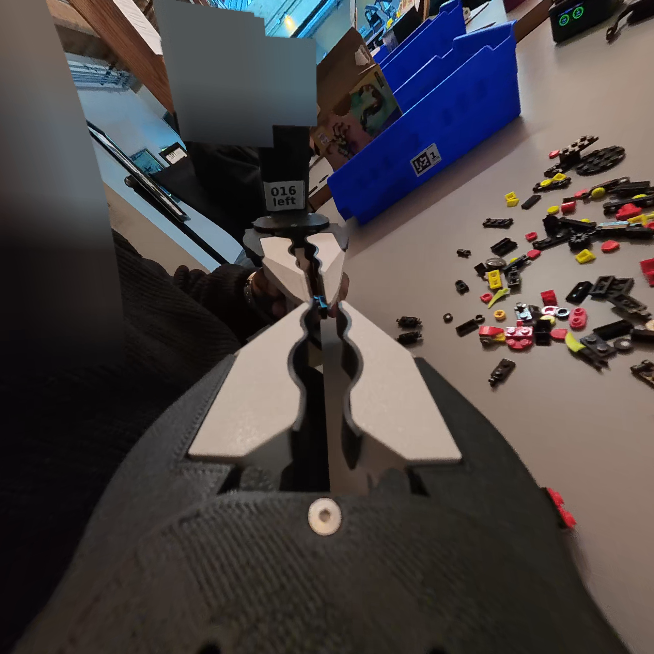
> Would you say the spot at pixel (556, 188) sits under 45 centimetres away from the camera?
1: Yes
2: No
1
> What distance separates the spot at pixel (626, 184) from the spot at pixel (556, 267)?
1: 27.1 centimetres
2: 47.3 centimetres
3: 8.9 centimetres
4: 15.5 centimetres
3
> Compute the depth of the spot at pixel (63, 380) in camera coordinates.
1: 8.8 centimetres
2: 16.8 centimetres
2
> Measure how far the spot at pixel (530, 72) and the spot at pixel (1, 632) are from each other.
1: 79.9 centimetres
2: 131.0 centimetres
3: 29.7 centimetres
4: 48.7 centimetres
1
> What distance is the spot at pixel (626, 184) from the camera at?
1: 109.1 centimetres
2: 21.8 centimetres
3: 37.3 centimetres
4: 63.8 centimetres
2
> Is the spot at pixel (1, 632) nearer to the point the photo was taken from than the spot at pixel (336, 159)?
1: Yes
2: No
1
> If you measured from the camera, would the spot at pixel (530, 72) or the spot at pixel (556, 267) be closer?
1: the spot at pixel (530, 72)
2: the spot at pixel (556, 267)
2
